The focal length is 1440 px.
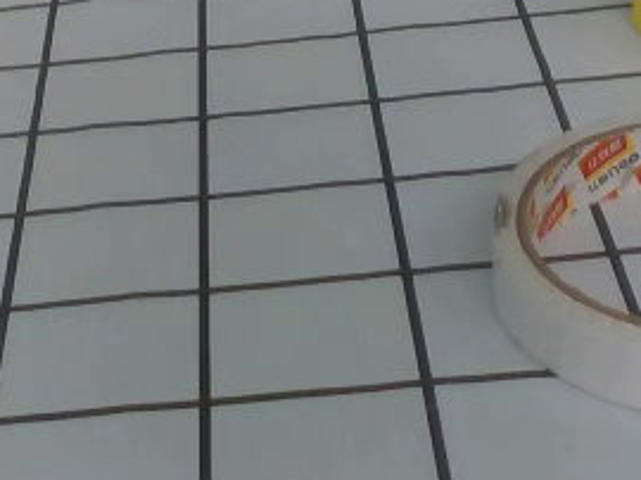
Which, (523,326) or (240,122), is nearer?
(523,326)

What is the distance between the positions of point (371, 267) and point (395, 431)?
6.1cm

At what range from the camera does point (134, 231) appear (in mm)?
385

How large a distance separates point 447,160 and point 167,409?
0.119 metres

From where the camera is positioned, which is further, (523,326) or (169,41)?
(169,41)

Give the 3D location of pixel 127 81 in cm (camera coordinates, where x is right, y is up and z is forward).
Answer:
(-6.0, 4.9, 45.2)

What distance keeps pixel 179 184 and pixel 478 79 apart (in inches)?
3.83

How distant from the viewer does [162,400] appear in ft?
1.073

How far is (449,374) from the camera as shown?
32.7 cm

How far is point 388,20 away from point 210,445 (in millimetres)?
201

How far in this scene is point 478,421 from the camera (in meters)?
0.314

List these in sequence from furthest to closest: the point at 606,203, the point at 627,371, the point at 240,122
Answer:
the point at 240,122
the point at 606,203
the point at 627,371

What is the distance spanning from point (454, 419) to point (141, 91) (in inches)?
7.03

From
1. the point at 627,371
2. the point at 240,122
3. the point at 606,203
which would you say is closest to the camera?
the point at 627,371

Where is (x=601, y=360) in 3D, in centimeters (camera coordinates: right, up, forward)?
(6.0, -2.6, 31.3)

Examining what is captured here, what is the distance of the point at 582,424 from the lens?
0.311 metres

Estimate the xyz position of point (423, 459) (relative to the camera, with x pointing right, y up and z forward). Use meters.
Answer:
(0.022, -0.047, 0.305)

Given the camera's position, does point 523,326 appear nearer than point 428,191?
Yes

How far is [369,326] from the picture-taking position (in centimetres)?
34.4

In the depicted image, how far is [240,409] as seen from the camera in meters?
0.323

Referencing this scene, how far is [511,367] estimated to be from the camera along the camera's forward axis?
32.8 centimetres

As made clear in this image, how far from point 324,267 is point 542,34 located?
13.1 centimetres

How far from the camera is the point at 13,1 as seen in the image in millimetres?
507
